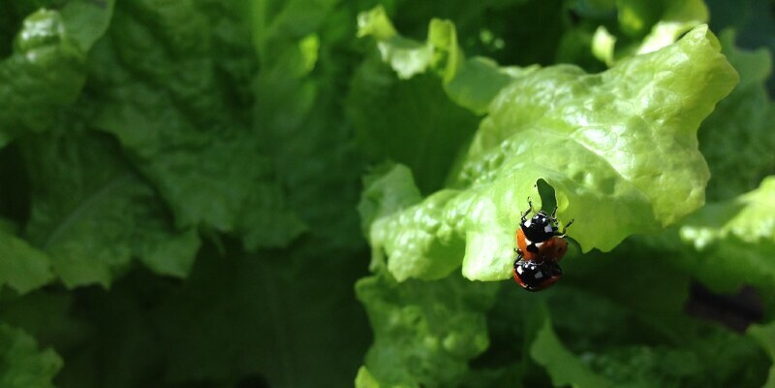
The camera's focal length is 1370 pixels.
[request] Compute the depth of the mating ladybug pair near (539, 250) in camera coordinates.
[reply] 17.2 cm
[request] How much distance separates the camera from the green lettuce leaf near (576, 154)?
[reply] 17.2 cm
[request] How far away does the spot at pixel (603, 95) sit from the point where this was shot?
[reply] 18.1 cm
[request] Please determine how far apart the mating ladybug pair near (539, 250) and the green lettuce leaf near (576, 154) are.
[reply] 1.3 cm
